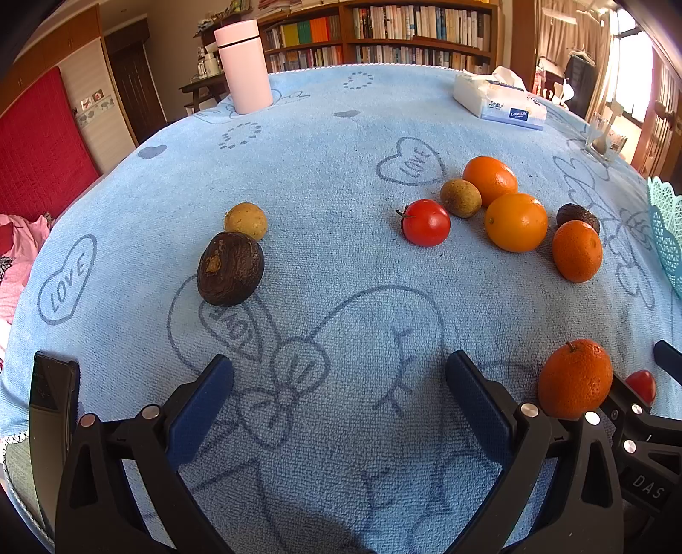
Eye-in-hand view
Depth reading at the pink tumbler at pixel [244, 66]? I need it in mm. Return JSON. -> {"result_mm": 265}
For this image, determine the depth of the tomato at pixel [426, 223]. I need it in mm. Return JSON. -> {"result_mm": 131}
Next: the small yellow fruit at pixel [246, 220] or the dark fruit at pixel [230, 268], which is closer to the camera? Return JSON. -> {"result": "dark fruit"}
